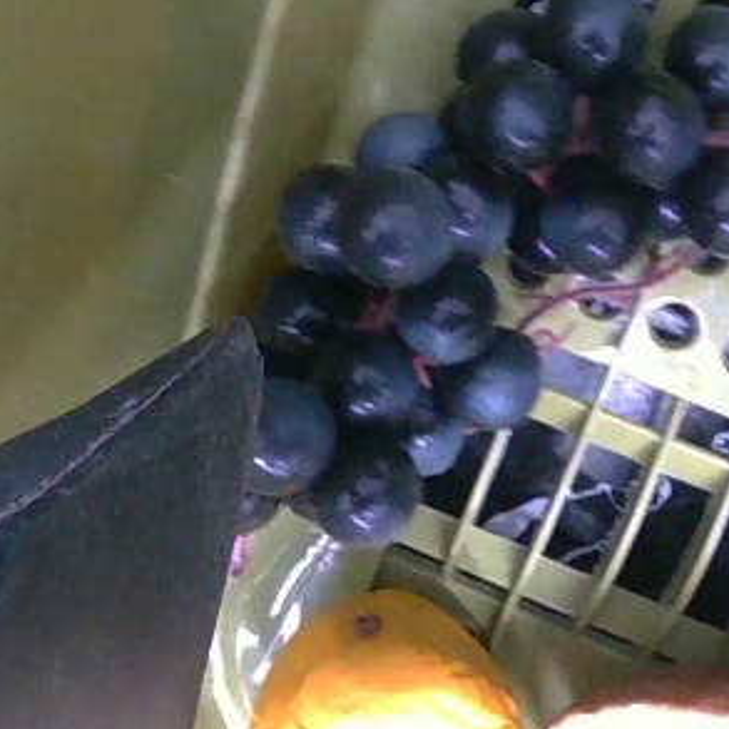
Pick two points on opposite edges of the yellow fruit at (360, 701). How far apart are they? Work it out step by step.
Actual span ≈ 5.0 cm
Edges: (257, 701), (513, 701)
Apparent span = 513 − 257 = 256 px
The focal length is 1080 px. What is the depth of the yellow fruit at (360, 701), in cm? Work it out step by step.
Depth = focal length × actual span ÷ apparent span = 1080 × 5.0 ÷ 256 = 21.1 cm
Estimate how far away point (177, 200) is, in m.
0.164
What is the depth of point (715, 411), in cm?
21.9
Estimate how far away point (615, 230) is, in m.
0.178
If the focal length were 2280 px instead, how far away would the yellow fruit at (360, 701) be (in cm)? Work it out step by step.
Depth = focal length × actual span ÷ apparent span = 2280 × 5.0 ÷ 256 = 44.5 cm
